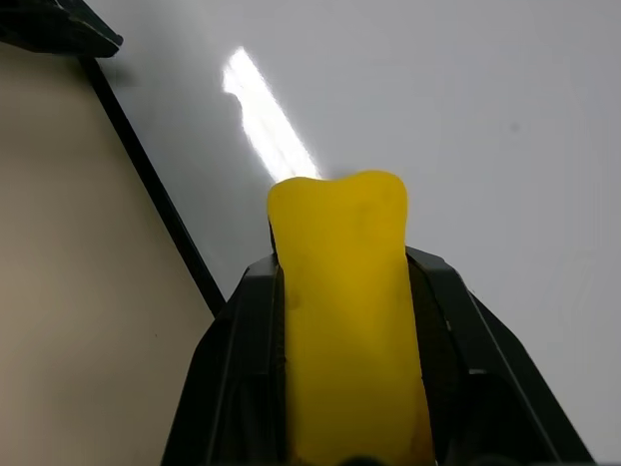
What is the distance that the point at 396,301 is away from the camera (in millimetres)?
82

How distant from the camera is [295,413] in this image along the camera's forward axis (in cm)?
7.2

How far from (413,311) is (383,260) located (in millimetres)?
12

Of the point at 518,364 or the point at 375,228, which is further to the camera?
the point at 375,228

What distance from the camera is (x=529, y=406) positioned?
5.8 cm

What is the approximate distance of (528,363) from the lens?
0.210 ft

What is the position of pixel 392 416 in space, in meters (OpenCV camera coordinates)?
(0.015, 0.034, 0.072)

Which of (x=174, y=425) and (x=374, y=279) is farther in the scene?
(x=374, y=279)

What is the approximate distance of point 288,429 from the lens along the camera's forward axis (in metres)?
0.071

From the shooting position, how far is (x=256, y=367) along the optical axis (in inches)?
2.37

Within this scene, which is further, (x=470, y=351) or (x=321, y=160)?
(x=321, y=160)

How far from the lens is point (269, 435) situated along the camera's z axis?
62 mm

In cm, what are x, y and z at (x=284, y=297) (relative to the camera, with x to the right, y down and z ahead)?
(-0.5, 1.3, 8.0)

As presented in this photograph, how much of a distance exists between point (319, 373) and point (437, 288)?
2.7cm

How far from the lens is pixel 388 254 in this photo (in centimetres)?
8.7

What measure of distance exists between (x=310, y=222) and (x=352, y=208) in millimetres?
11

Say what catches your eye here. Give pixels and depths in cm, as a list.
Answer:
- eraser (347, 311): 8.0 cm
